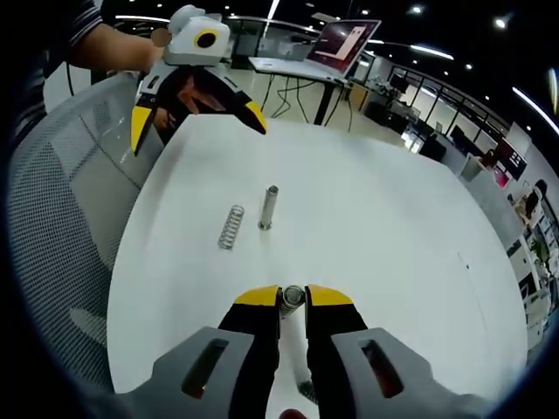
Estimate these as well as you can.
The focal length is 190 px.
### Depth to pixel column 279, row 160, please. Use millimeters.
~324 millimetres

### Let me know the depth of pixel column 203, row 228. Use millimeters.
~194 millimetres

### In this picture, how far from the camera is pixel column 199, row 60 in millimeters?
~155 millimetres

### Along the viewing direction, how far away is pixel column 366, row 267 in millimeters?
~205 millimetres

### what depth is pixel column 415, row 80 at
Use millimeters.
~3440 millimetres

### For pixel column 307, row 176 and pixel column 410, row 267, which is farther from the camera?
pixel column 307, row 176

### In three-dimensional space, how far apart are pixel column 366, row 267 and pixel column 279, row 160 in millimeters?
~227 millimetres

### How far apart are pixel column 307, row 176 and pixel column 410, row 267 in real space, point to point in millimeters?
~220 millimetres

